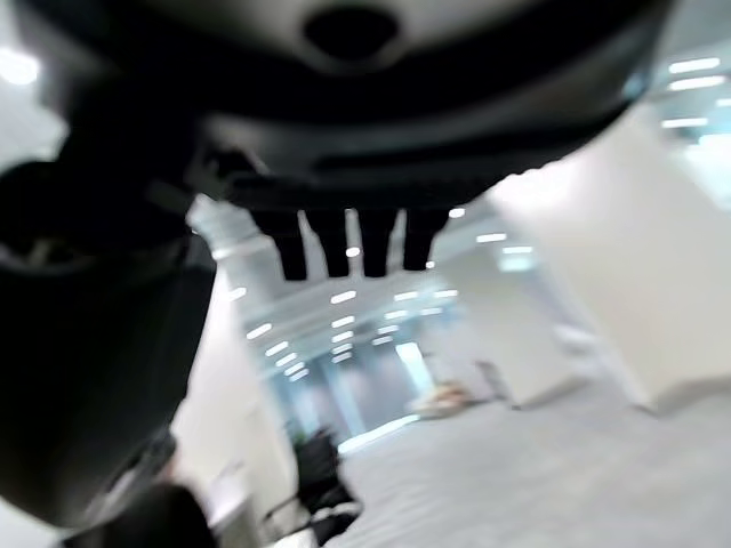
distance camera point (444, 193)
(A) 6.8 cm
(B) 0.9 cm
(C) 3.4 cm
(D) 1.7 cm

A

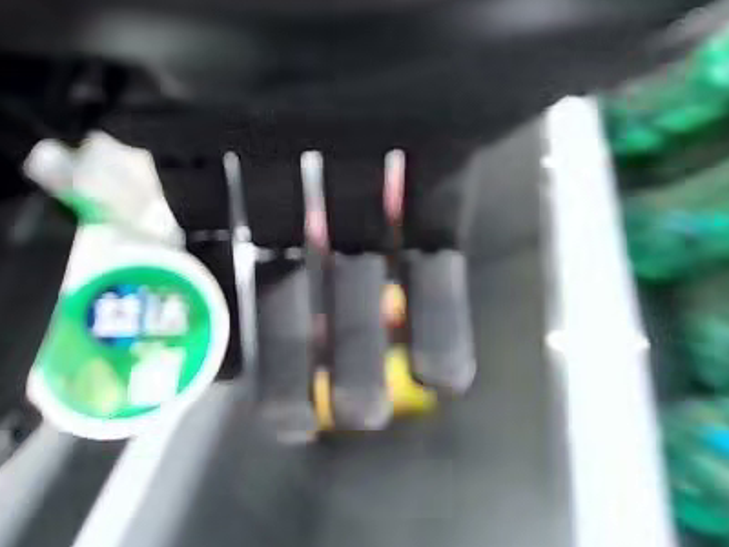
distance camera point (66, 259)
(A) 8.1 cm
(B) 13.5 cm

A

